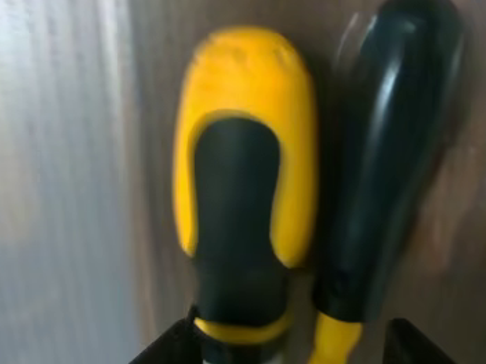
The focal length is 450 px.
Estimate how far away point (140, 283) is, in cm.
12.7
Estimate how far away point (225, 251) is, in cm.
9.2
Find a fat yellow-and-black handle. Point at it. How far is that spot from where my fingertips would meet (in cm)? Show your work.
Where the fingertips would meet: at (289, 355), depth ≈ 9.5 cm
Fat yellow-and-black handle: at (246, 160), depth ≈ 8.6 cm
Ahead = object depth - fingertip depth = 8.6 - 9.5 = -0.9 cm
Right of the fingertips ≈ -0.8 cm
Down from the fingertips ≈ -4.1 cm
Straight-line distance = sqrt(ahead^2 + right^2 + down^2) = sqrt((-0.9)^2 + (-0.8)^2 + (-4.1)^2) = 4.3 cm
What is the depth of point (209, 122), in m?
0.084
